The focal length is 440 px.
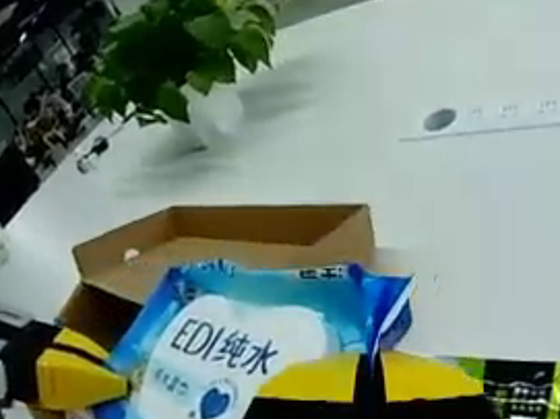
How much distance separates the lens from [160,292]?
0.768 ft

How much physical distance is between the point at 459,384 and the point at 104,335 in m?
0.470

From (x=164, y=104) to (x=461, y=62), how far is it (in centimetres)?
44.6

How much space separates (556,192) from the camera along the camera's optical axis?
306 millimetres

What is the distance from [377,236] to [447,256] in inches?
3.13

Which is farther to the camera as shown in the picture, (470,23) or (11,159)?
(11,159)

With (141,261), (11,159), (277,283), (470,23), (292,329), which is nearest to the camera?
(292,329)

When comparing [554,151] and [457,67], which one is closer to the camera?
[554,151]

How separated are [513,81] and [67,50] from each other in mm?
6596

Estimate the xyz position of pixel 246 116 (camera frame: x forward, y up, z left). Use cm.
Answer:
(81.7, 17.5, 6.5)

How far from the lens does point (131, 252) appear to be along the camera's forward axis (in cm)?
51.6

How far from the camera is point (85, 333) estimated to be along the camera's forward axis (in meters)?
0.456

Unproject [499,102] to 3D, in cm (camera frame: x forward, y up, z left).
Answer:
(43.0, 11.9, -24.2)

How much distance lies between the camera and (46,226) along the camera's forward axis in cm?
111.9

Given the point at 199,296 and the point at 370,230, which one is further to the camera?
the point at 370,230

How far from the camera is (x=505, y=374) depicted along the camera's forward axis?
0.235 meters

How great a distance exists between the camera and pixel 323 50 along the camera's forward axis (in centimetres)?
86.9

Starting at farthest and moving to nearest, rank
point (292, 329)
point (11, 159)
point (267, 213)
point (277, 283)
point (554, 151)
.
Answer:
point (11, 159), point (267, 213), point (554, 151), point (277, 283), point (292, 329)

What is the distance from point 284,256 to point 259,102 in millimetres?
507

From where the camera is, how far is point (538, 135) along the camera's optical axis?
1.188 feet

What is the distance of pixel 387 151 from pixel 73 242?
70.6 centimetres

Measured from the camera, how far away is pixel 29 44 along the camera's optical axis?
210.52 inches

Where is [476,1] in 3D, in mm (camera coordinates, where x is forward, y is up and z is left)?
(669, 381, -348)
